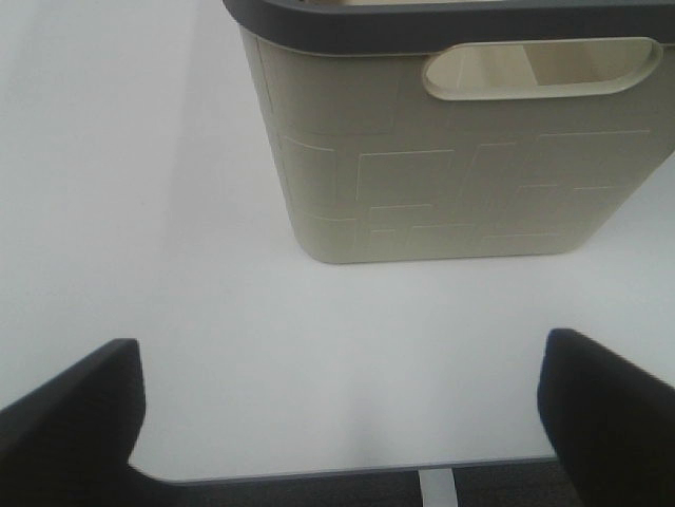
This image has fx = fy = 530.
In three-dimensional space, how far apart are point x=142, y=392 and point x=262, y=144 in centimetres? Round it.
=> About 35 cm, straight-line.
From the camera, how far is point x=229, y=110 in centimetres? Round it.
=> Roughly 47 cm.
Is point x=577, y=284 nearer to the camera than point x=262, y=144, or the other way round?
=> Point x=577, y=284 is closest.
